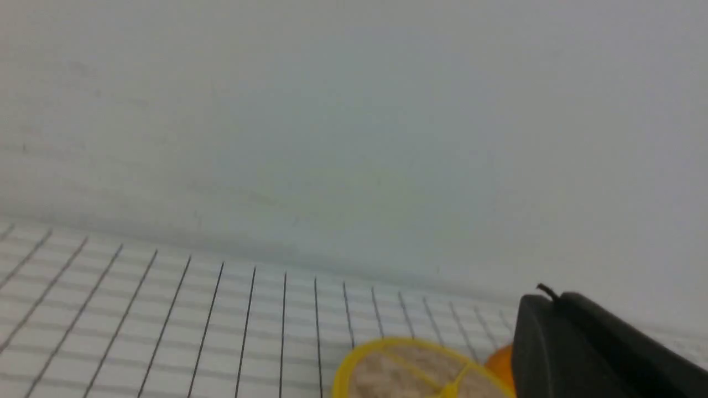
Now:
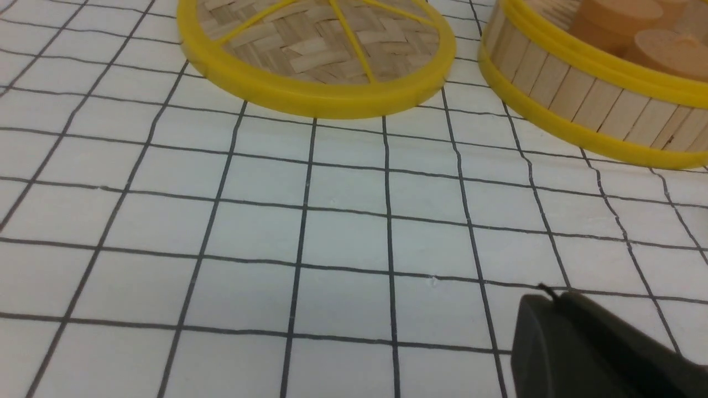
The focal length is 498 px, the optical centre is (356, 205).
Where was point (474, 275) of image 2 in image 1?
out of view
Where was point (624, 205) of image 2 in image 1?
out of view
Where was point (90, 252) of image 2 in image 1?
out of view
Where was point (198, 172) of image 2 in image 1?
out of view
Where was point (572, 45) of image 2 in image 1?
out of view
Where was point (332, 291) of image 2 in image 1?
out of view
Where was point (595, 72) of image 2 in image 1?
out of view
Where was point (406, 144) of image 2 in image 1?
out of view
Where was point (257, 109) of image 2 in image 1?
out of view
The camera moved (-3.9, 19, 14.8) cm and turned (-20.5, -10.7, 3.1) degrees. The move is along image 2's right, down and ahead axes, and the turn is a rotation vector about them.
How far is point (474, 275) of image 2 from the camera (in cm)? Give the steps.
Same point in image 1: out of view, so can't triangulate
Depth ≈ 26.2 cm
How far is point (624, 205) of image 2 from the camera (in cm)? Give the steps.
Same point in image 1: out of view, so can't triangulate
Depth ≈ 32.0 cm
